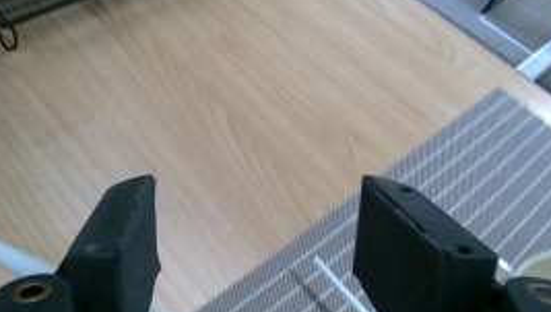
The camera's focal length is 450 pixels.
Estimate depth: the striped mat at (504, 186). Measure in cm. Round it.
The striped mat at (504, 186) sits about 36 cm away.
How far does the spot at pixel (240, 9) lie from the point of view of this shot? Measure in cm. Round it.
The spot at pixel (240, 9) sits about 42 cm away.
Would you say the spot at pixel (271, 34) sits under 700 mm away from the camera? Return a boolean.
True
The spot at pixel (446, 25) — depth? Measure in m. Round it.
I'd say 0.47 m.
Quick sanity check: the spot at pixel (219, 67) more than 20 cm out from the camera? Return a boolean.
True
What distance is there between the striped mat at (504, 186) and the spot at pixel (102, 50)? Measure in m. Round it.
roughly 0.33 m
